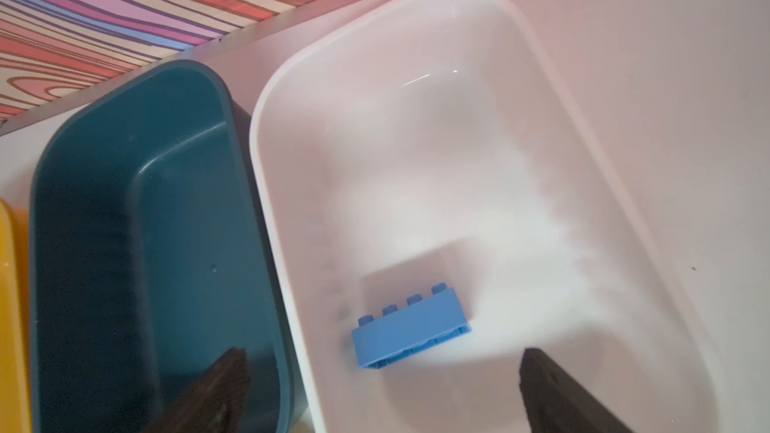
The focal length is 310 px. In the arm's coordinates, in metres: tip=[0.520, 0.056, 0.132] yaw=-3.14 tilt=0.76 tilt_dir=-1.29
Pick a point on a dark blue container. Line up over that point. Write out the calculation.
Dark blue container: at (153, 276)
Going straight down, the gripper lands at: (412, 325)
Error right in the image ≈ -0.217 m
Error up in the image ≈ 0.024 m
Image right, in the arm's axes = (cos(yaw), sin(yaw)) = (cos(-3.14), sin(-3.14)) = (-1.000, -0.002)
Image up, in the arm's axes = (-sin(yaw), cos(yaw)) = (0.002, -1.000)
Move = error right * image right + error up * image up = -0.217 * (-1.000, -0.002) + 0.024 * (0.002, -1.000) = (0.217, -0.024) m
New position = tip + move = (0.520, 0.056) + (0.217, -0.024) = (0.737, 0.032) m
Distance to move = sqrt(0.217^2 + (-0.024)^2) = 0.218 m
Lined up before the move (within 0.02 m)? 0.218 >= 0.02, so no
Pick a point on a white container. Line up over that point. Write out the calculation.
White container: at (429, 174)
Going straight down, the gripper lands at: (412, 325)
Error right in the image ≈ 0.010 m
Error up in the image ≈ 0.089 m
Image right, in the arm's axes = (cos(yaw), sin(yaw)) = (cos(-3.14), sin(-3.14)) = (-1.000, -0.002)
Image up, in the arm's axes = (-sin(yaw), cos(yaw)) = (0.002, -1.000)
Move = error right * image right + error up * image up = 0.010 * (-1.000, -0.002) + 0.089 * (0.002, -1.000) = (-0.010, -0.089) m
New position = tip + move = (0.520, 0.056) + (-0.010, -0.089) = (0.510, -0.033) m
Distance to move = sqrt((-0.010)^2 + (-0.089)^2) = 0.090 m
Lined up before the move (within 0.02 m)? 0.090 >= 0.02, so no
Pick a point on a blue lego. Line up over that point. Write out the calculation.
Blue lego: at (411, 329)
Going straight down, the gripper lands at: (412, 325)
Error right in the image ≈ -0.001 m
Error up in the image ≈ -0.003 m
Image right, in the arm's axes = (cos(yaw), sin(yaw)) = (cos(-3.14), sin(-3.14)) = (-1.000, -0.002)
Image up, in the arm's axes = (-sin(yaw), cos(yaw)) = (0.002, -1.000)
Move = error right * image right + error up * image up = -0.001 * (-1.000, -0.002) + (-0.003) * (0.002, -1.000) = (0.001, 0.003) m
New position = tip + move = (0.520, 0.056) + (0.001, 0.003) = (0.521, 0.059) m
Distance to move = sqrt(0.001^2 + 0.003^2) = 0.003 m
Lined up before the move (within 0.02 m)? 0.003 < 0.02, so yes
